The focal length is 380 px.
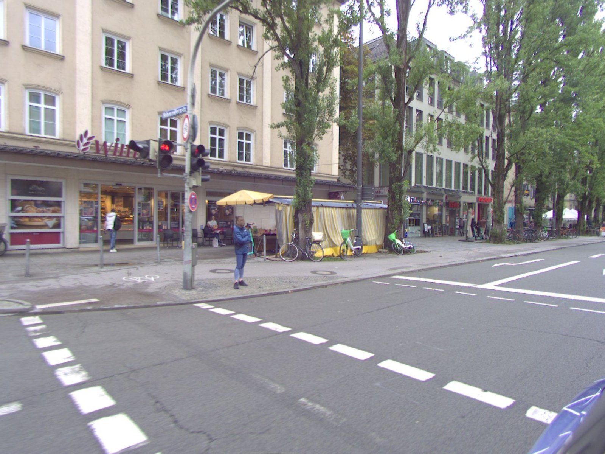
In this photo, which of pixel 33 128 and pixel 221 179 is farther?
pixel 221 179

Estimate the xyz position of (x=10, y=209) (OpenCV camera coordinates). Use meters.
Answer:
(-10.65, -0.60, 12.94)

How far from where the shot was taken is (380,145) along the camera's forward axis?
16438mm

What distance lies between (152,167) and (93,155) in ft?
8.00

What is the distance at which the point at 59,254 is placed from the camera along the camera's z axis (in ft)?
43.9

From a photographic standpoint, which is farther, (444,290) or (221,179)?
(221,179)

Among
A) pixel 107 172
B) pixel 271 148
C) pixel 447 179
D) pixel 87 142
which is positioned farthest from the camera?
pixel 447 179

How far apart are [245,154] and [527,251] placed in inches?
624

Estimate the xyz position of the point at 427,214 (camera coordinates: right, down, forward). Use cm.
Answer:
(1360, -133, 4211)

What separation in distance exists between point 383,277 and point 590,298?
4461 millimetres

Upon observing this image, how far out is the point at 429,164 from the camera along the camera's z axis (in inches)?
1478

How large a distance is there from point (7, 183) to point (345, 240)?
41.5ft

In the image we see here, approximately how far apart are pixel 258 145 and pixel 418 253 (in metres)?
10.2

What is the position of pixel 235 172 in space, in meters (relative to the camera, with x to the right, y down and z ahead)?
(-3.30, -2.57, 18.31)

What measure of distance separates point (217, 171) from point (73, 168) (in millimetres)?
6069

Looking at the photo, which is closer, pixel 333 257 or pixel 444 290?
pixel 444 290

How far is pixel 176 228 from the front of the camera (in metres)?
17.9

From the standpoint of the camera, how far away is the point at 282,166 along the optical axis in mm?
22324

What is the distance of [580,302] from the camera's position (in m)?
7.52

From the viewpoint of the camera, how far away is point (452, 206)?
3825cm

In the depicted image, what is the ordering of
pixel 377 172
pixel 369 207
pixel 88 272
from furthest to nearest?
pixel 377 172 → pixel 369 207 → pixel 88 272

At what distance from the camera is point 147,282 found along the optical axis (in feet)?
29.1

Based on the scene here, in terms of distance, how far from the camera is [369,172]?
3519 cm
